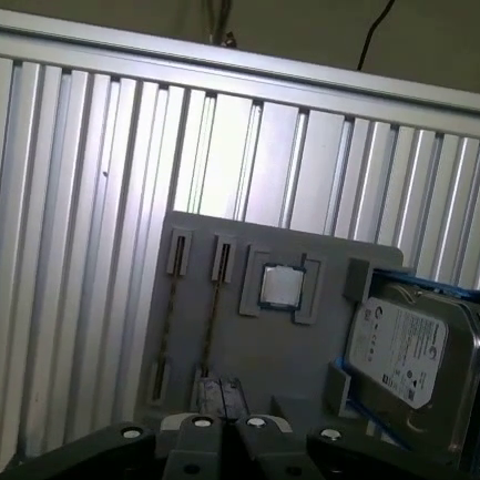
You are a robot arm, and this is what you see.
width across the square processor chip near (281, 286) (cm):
3
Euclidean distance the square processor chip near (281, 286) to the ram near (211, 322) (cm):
6
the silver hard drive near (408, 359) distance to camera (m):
0.29
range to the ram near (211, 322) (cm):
37
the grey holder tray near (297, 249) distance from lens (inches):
14
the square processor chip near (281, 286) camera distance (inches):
14
